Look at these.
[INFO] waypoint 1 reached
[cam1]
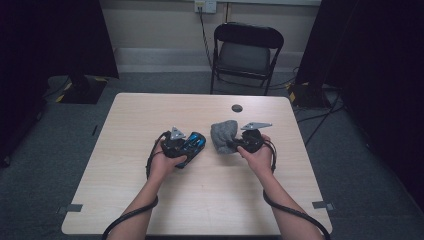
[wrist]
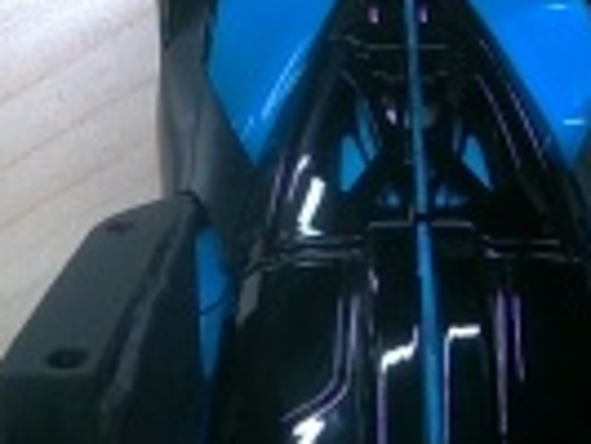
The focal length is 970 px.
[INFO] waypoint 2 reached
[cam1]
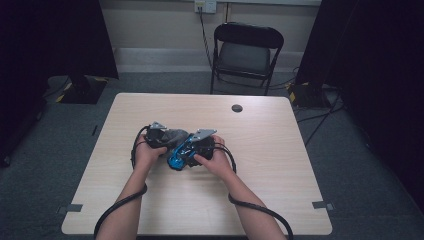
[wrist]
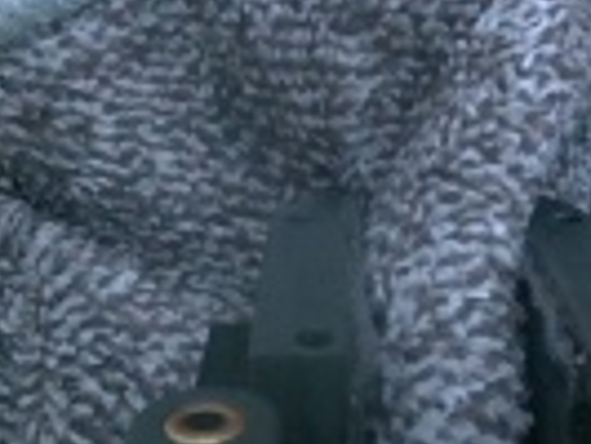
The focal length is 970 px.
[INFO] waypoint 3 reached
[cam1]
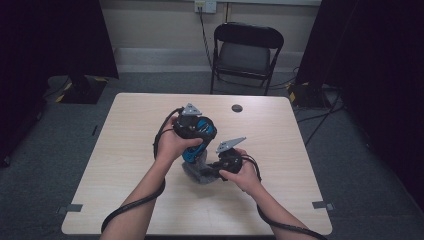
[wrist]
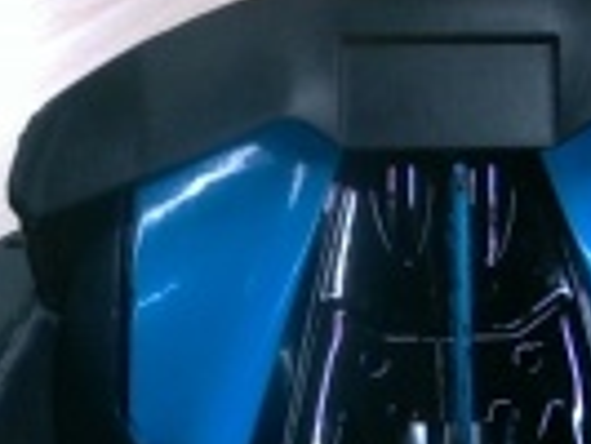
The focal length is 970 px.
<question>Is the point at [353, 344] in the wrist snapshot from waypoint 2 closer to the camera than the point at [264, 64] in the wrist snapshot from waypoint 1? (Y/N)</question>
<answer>Y</answer>
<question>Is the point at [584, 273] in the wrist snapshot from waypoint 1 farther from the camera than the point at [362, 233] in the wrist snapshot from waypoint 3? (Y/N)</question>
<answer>Y</answer>
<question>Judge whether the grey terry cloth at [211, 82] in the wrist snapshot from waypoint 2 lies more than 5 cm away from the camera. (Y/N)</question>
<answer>Y</answer>
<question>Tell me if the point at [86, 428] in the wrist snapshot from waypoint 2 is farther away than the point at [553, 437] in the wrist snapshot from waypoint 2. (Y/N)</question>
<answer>Y</answer>
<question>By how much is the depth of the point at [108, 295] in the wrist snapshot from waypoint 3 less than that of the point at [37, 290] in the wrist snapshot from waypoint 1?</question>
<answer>7 cm</answer>
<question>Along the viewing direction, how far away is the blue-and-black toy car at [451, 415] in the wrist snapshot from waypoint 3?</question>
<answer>7 cm</answer>
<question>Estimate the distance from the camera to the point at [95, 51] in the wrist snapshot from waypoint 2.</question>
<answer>9 cm</answer>
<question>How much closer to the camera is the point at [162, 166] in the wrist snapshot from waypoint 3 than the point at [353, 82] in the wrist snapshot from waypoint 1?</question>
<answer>3 cm</answer>
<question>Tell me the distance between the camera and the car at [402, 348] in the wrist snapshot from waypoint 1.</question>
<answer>9 cm</answer>
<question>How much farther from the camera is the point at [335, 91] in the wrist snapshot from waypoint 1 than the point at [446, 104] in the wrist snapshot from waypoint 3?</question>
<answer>3 cm</answer>
